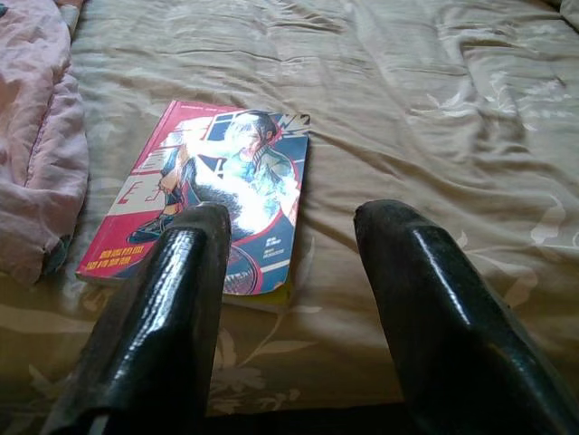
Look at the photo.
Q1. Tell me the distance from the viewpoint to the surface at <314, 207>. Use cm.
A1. Approx. 31.8 cm.

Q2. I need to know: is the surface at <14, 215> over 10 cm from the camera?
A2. Yes.

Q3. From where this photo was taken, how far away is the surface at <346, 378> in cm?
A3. Approx. 27.5 cm.

